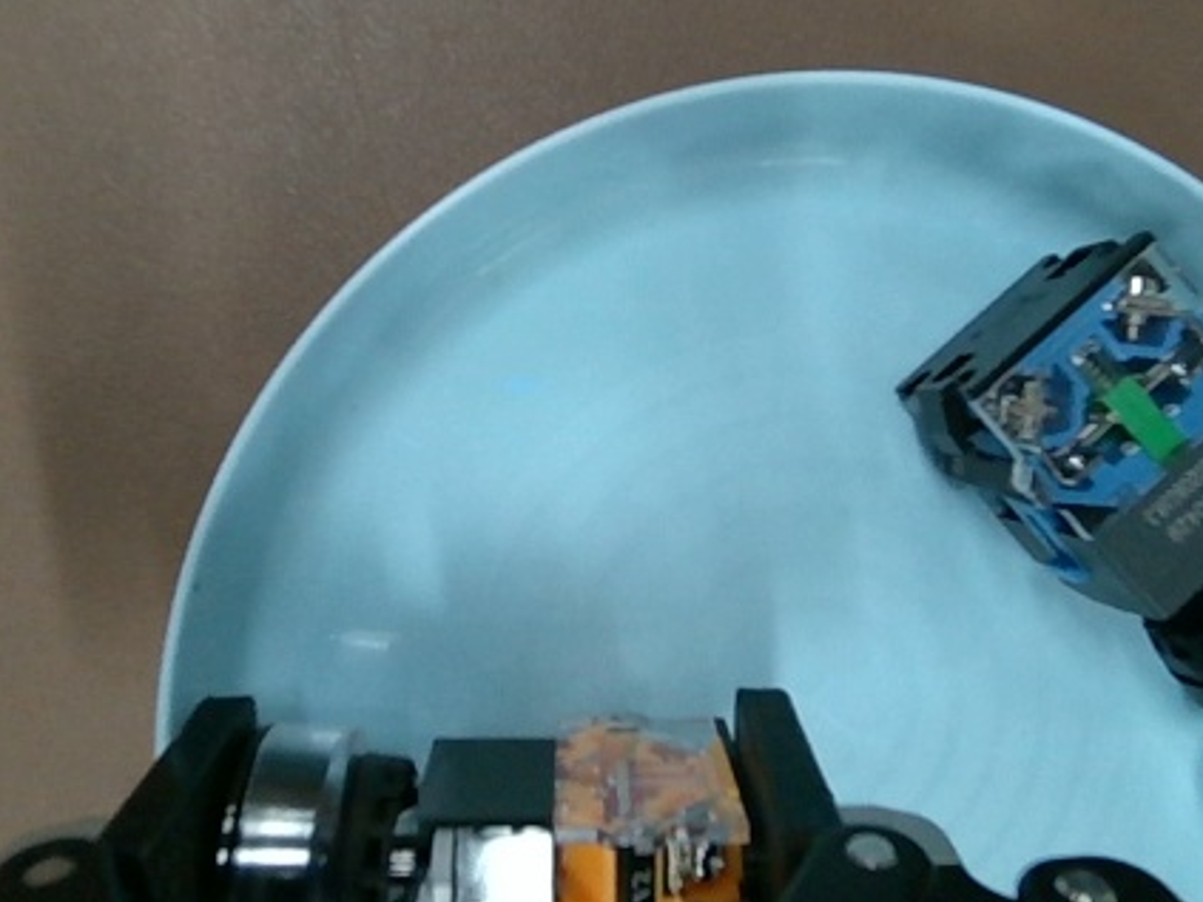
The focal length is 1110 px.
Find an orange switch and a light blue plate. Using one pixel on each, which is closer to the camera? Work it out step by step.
Orange switch: at (604, 837), depth ~ 12.6 cm
Light blue plate: at (587, 368), depth ~ 16.3 cm
Depths: 12.6 < 16.3
Closer to the camera: orange switch
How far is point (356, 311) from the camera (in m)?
0.149
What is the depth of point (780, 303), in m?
0.164
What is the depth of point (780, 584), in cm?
16.5
